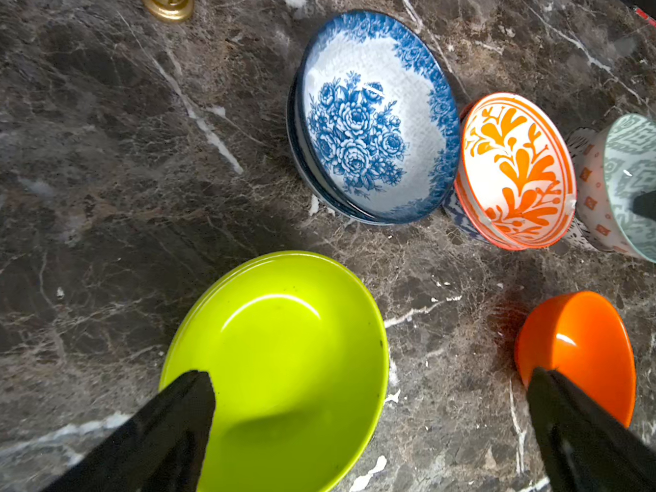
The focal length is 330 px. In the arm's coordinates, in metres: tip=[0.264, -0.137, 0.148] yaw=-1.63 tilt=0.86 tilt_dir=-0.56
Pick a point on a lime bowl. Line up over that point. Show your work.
Lime bowl: pixel (282, 331)
Spot straight below the gripper: (270, 336)
Offset right in the image: about 0.007 m
Offset up in the image: about 0.002 m
Image right, in the arm's axes = (cos(yaw), sin(yaw)) = (cos(-1.63), sin(-1.63)) = (-0.059, -0.998)
Image up, in the arm's axes = (-sin(yaw), cos(yaw)) = (0.998, -0.059)
Move = offset right * image right + offset up * image up = 0.007 * (-0.059, -0.998) + 0.002 * (0.998, -0.059) = (0.002, -0.007) m
New position = tip + move = (0.264, -0.137) + (0.002, -0.007) = (0.266, -0.144) m
Distance to move = sqrt(0.002^2 + (-0.007)^2) = 0.007 m
Lined up to begin with (within 0.02 m)? 0.007 < 0.02, so yes
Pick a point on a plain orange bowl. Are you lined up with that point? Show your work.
Plain orange bowl: pixel (573, 339)
Spot straight below the gripper: (270, 336)
Offset right in the image: about 0.278 m
Offset up in the image: about -0.017 m
Image right, in the arm's axes = (cos(yaw), sin(yaw)) = (cos(-1.63), sin(-1.63)) = (-0.059, -0.998)
Image up, in the arm's axes = (-sin(yaw), cos(yaw)) = (0.998, -0.059)
Move = offset right * image right + offset up * image up = 0.278 * (-0.059, -0.998) + (-0.017) * (0.998, -0.059) = (-0.033, -0.276) m
New position = tip + move = (0.264, -0.137) + (-0.033, -0.276) = (0.231, -0.413) m
Distance to move = sqrt((-0.033)^2 + (-0.276)^2) = 0.278 m
Lined up (within 0.02 m)? 0.278 >= 0.02, so no
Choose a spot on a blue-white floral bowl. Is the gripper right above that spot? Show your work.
Blue-white floral bowl: pixel (376, 107)
Spot straight below the gripper: (270, 336)
Offset right in the image: about 0.059 m
Offset up in the image: about 0.146 m
Image right, in the arm's axes = (cos(yaw), sin(yaw)) = (cos(-1.63), sin(-1.63)) = (-0.059, -0.998)
Image up, in the arm's axes = (-sin(yaw), cos(yaw)) = (0.998, -0.059)
Move = offset right * image right + offset up * image up = 0.059 * (-0.059, -0.998) + 0.146 * (0.998, -0.059) = (0.142, -0.067) m
New position = tip + move = (0.264, -0.137) + (0.142, -0.067) = (0.406, -0.204) m
Distance to move = sqrt(0.142^2 + (-0.067)^2) = 0.157 m
Lined up (within 0.02 m)? 0.157 >= 0.02, so no
